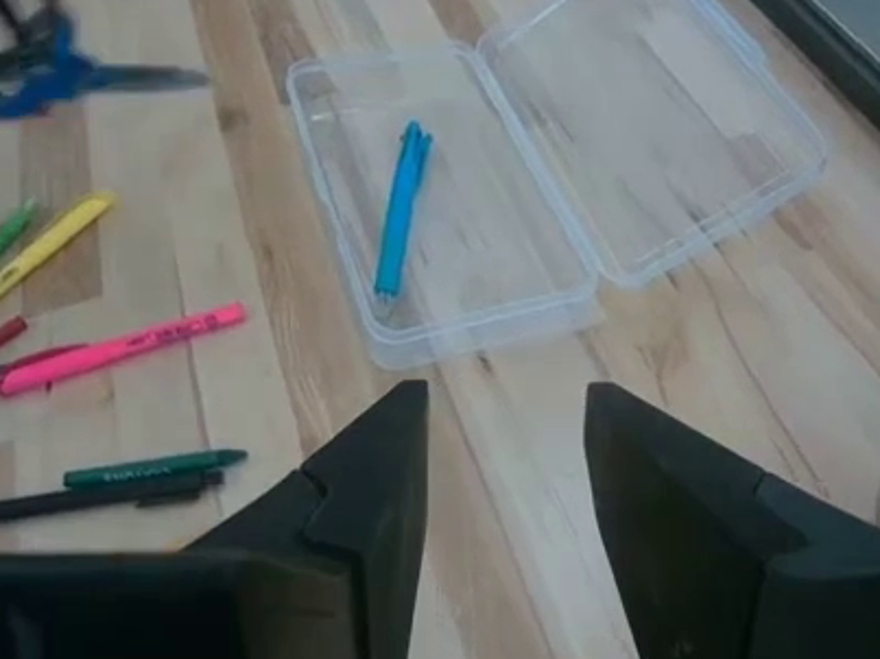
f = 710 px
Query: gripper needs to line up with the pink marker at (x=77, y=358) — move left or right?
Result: left
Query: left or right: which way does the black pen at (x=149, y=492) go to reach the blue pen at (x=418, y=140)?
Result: right
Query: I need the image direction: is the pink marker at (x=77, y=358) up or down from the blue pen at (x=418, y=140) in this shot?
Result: down
